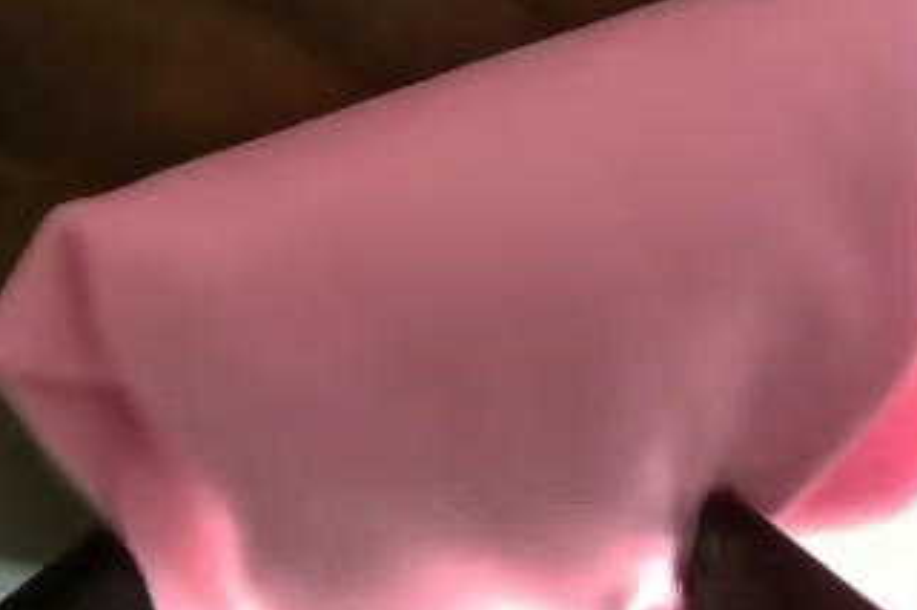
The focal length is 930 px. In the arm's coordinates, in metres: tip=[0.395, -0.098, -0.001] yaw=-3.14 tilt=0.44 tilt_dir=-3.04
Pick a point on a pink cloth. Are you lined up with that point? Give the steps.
Pink cloth: at (846, 241)
Where the gripper would land: (407, 545)
Error right in the image: about 0.052 m
Error up in the image: about 0.026 m
Image right, in the arm's axes = (cos(yaw), sin(yaw)) = (cos(-3.14), sin(-3.14)) = (-1.000, -0.002)
Image up, in the arm's axes = (-sin(yaw), cos(yaw)) = (0.002, -1.000)
Move = error right * image right + error up * image up = 0.052 * (-1.000, -0.002) + 0.026 * (0.002, -1.000) = (-0.052, -0.026) m
Target = tip + move = (0.395, -0.098) + (-0.052, -0.026) = (0.343, -0.124) m
Distance to move = sqrt((-0.052)^2 + (-0.026)^2) = 0.058 m
Lined up (within 0.02 m)? 0.058 >= 0.02, so no
